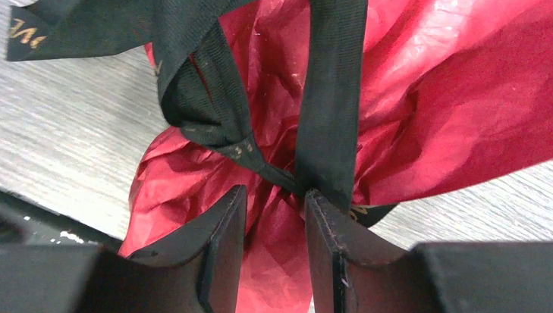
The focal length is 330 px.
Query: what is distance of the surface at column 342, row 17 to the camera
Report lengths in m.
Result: 0.121
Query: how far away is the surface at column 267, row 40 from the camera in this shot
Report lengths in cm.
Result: 13.7
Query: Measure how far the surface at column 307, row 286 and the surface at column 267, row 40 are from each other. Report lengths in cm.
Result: 10.7
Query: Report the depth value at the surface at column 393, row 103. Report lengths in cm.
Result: 15.0
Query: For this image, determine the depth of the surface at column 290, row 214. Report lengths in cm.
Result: 14.5
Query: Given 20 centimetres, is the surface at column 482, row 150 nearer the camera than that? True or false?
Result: True.
